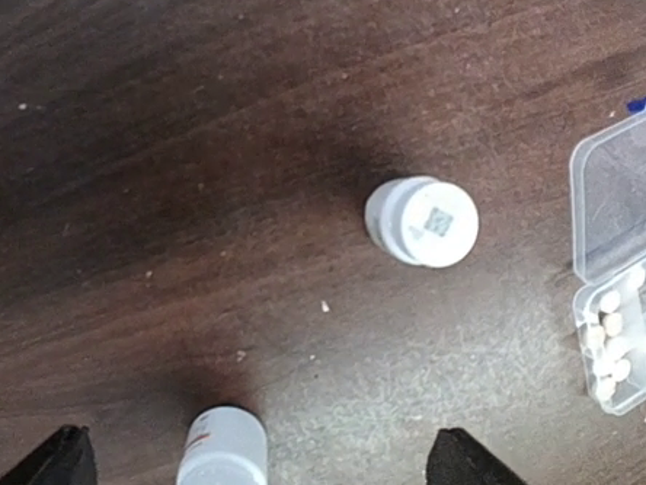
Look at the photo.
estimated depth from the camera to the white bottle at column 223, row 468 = 15 centimetres
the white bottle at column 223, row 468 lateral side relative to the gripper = left
